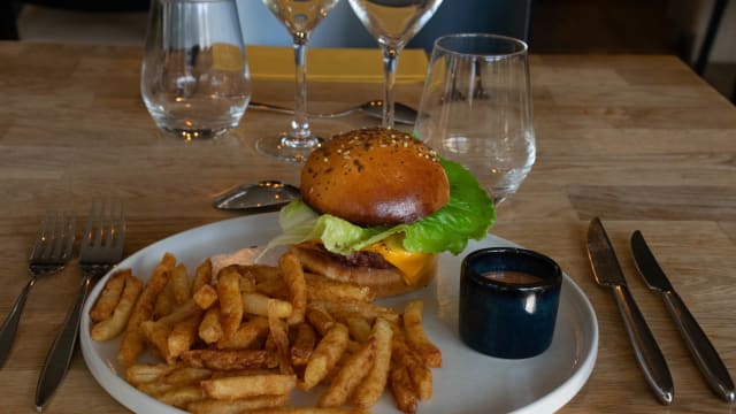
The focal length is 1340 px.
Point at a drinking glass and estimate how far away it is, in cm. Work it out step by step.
Position in the image: (481, 108)
Endpoints: (462, 35), (503, 199)
Size in the image = √((503 - 462)² + (199 - 35)²) = 169 px
True size ≈ 12.9 cm
Depth = focal length · true size / size in the image = 1340 · 12.9 / 169 = 102.3 cm
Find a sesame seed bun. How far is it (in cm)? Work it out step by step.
Position in the image: (375, 178)
Endpoints: (301, 175), (447, 182)
Size in the image = √((447 - 301)² + (182 - 175)²) = 146 px
True size ≈ 10.2 cm
Depth = focal length · true size / size in the image = 1340 · 10.2 / 146 = 93.6 cm
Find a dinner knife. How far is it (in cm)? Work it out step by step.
Position in the image: (629, 312)
Endpoints: (590, 222), (671, 401)
Size in the image = √((671 - 590)² + (401 - 222)²) = 196 px
True size ≈ 13.2 cm
Depth = focal length · true size / size in the image = 1340 · 13.2 / 196 = 90.2 cm
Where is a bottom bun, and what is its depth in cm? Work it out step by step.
Position in the image: (361, 274)
Endpoints: (291, 251), (428, 283)
Size in the image = √((428 - 291)² + (283 - 251)²) = 141 px
True size ≈ 9.7 cm
Depth = focal length · true size / size in the image = 1340 · 9.7 / 141 = 92.2 cm
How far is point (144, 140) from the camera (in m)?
1.197
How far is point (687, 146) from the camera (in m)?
1.214
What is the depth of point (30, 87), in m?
1.314
